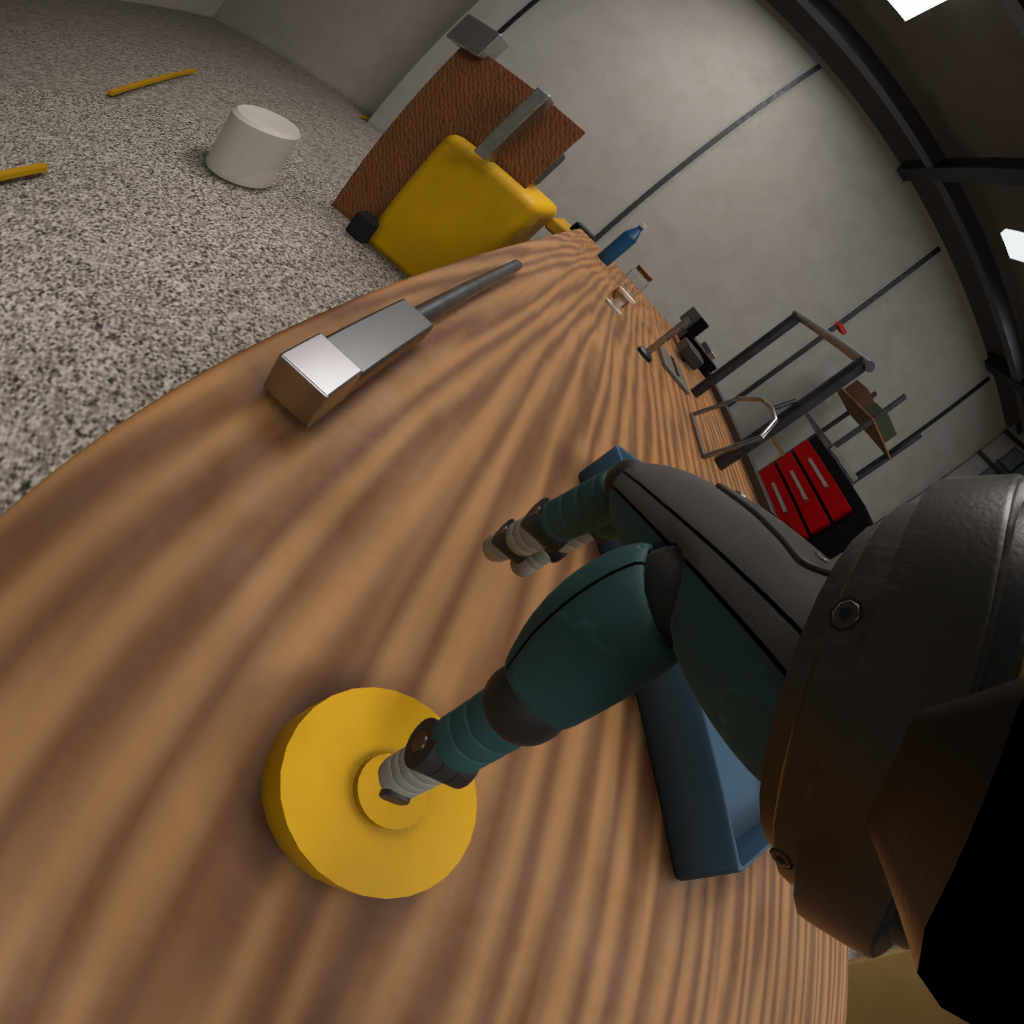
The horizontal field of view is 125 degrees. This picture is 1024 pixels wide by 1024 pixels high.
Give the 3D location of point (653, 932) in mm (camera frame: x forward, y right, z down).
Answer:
(200, 88, 261)

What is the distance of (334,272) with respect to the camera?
74.46 inches

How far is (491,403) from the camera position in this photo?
0.398m

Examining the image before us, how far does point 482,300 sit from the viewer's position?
525 mm

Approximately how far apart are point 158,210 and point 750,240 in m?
5.175

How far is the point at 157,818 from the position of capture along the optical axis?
0.323ft

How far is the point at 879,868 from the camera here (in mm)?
23

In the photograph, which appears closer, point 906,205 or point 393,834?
point 393,834

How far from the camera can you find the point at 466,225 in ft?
6.911

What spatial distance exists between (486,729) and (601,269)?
185.6cm

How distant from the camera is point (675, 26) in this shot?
2764mm

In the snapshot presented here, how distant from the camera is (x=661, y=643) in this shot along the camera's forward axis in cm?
7.4

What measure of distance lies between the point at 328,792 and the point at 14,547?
0.476 ft

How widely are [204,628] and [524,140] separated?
102.82 inches

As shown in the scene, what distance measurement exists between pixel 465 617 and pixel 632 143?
537.3 cm

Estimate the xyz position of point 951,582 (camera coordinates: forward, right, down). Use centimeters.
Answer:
(2.8, 3.9, 0.6)

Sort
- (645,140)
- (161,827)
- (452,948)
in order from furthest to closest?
(645,140) → (452,948) → (161,827)

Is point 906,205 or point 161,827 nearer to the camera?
point 161,827

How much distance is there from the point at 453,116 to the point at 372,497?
263.0 cm

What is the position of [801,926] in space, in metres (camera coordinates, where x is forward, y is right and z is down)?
(0.305, 0.322, 0.461)

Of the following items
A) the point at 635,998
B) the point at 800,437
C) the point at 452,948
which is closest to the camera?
the point at 452,948

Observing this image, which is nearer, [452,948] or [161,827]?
[161,827]

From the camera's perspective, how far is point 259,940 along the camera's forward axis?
0.094m
